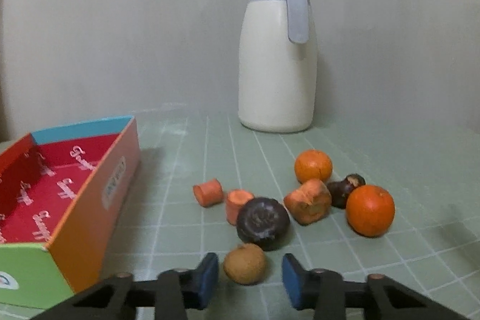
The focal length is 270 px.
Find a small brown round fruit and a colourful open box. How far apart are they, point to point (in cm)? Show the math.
Small brown round fruit: pixel (245, 264), depth ≈ 14.8 cm
Colourful open box: pixel (79, 211), depth ≈ 13.5 cm
Difference in the image plane ≈ 10.4 cm
Depth difference = 14.8 − 13.5 = 1.3 cm
Straight-line distance = √(difference in the image plane² + depth difference²) = √(10.4² + 1.3²) = 10.5 cm
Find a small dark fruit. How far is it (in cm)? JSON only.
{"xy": [345, 187], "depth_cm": 21.9}
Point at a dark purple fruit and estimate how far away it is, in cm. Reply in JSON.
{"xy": [263, 218], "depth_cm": 18.2}
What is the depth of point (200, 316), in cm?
13.9
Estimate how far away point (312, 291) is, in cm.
9.5
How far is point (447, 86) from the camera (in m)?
0.53
